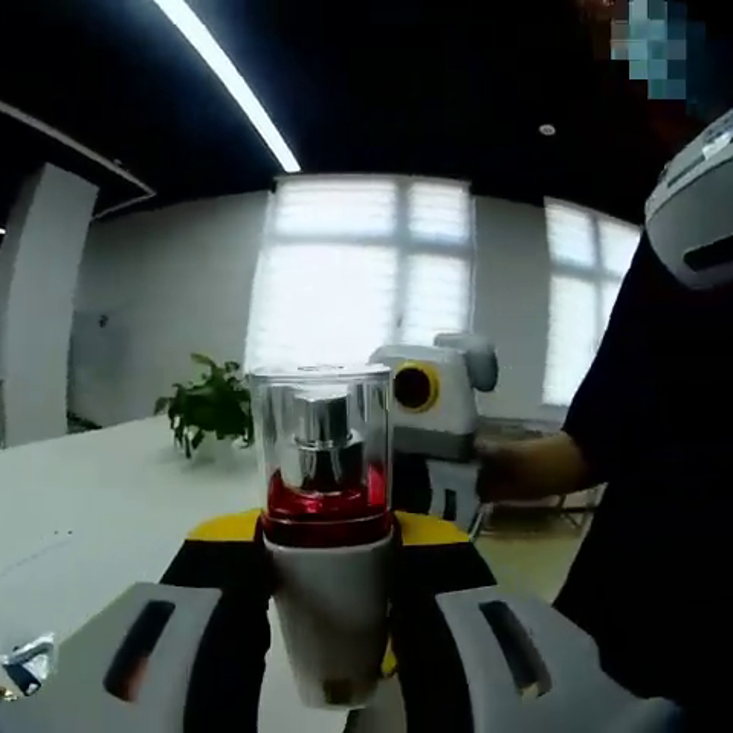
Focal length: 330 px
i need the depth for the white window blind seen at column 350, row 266 Approximately 100.0 inches.
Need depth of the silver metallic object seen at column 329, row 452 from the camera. Approximately 3.1 inches.
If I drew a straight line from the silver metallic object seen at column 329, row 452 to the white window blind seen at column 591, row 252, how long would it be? Approximately 130.8 inches.
